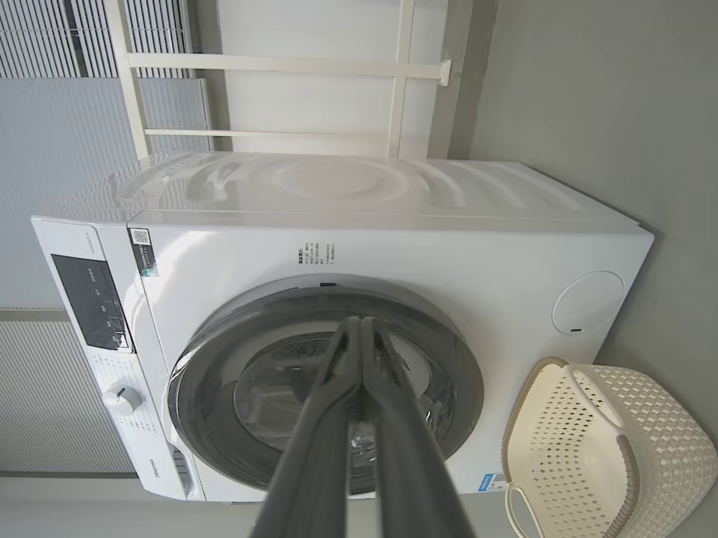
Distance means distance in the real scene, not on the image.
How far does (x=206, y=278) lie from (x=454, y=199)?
1.189 feet

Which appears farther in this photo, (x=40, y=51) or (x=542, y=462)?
(x=40, y=51)

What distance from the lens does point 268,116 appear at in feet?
3.71

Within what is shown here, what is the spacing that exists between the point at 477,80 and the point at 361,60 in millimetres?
332

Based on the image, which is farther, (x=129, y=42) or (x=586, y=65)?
(x=129, y=42)

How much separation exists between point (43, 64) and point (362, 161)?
1.06 metres

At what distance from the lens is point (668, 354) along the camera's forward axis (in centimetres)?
47.4

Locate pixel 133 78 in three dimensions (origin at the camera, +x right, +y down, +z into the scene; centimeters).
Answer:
(-61.6, -52.3, 96.5)

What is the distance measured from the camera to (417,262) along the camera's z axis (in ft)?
1.52

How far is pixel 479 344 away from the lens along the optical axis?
1.762 feet

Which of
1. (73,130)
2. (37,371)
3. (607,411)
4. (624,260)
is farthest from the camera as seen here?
(37,371)

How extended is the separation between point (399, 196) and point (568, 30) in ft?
1.60

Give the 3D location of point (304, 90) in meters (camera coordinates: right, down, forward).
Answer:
(-0.166, -0.541, 1.102)

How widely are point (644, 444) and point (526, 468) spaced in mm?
288

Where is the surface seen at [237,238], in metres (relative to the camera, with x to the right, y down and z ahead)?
(-0.144, -0.035, 0.431)

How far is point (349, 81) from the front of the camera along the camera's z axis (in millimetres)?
1098

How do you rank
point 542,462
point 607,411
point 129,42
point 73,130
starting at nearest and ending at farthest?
point 607,411 → point 542,462 → point 129,42 → point 73,130

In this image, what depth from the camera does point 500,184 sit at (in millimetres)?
624

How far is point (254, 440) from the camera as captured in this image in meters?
0.60

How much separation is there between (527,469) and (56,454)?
222.6 cm

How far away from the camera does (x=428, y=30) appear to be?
43.11 inches

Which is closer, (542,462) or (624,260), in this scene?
(624,260)

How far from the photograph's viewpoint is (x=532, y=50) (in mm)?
799
